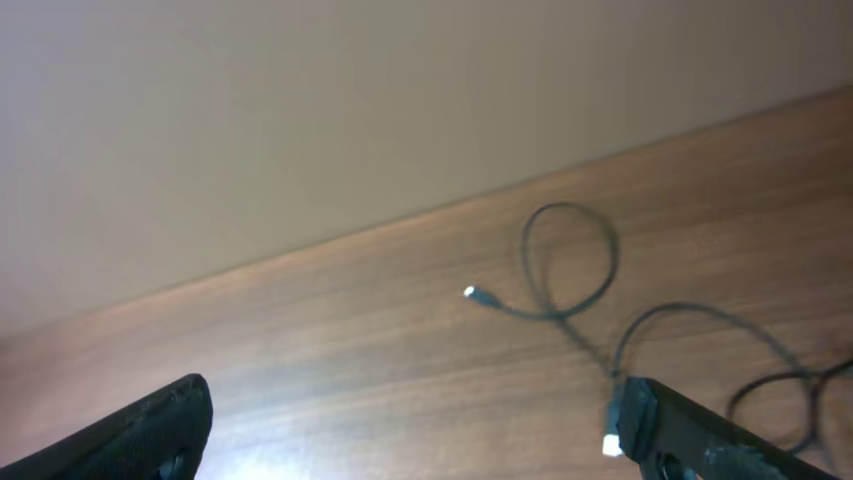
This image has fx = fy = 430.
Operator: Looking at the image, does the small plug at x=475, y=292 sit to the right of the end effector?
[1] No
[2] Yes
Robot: [2]
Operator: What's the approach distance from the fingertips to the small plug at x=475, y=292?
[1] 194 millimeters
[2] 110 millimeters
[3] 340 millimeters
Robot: [3]
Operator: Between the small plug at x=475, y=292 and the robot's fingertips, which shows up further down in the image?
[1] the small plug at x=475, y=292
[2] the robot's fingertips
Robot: [2]
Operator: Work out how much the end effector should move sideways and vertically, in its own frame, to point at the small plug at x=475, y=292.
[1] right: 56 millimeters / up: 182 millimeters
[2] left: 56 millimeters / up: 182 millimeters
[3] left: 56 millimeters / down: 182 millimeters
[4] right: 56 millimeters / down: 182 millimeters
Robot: [4]
